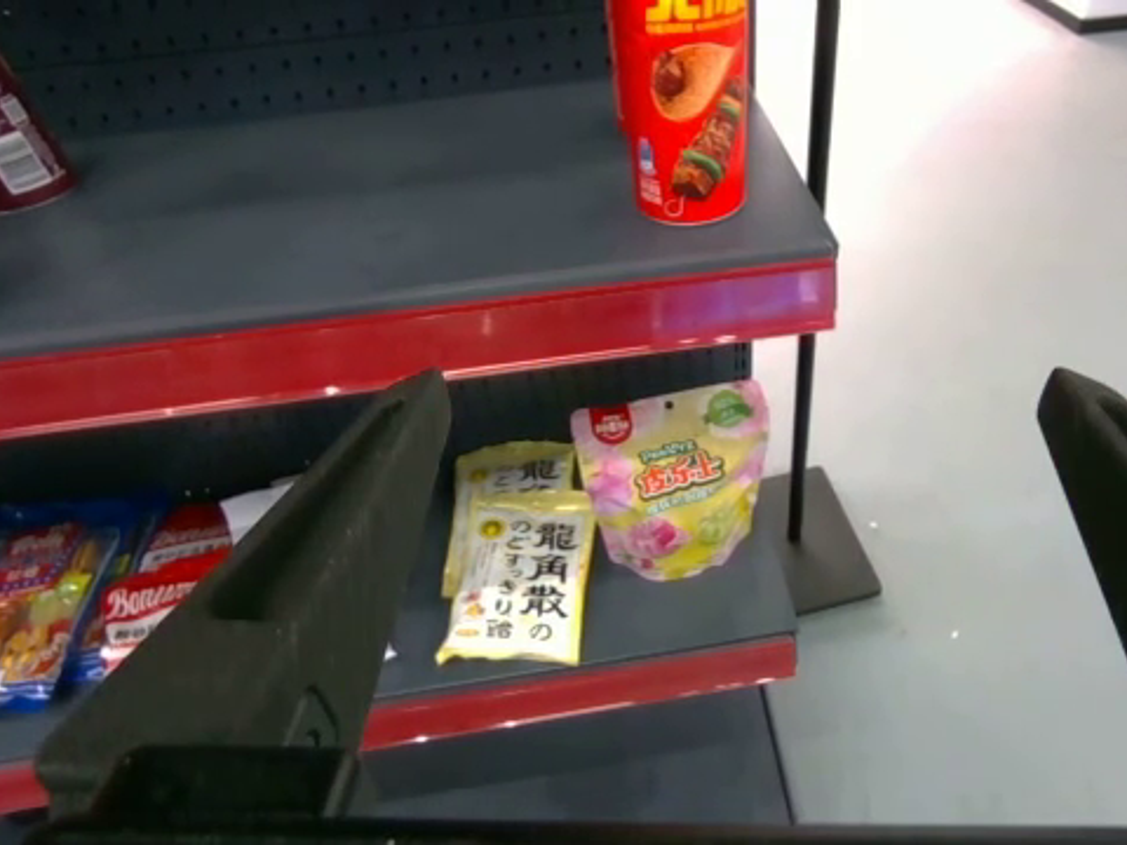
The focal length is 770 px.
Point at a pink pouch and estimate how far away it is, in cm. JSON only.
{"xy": [672, 482], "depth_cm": 71.6}
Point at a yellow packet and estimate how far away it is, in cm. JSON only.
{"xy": [520, 552], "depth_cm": 80.2}
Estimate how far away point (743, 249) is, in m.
0.43
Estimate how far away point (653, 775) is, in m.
1.12
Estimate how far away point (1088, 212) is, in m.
2.19
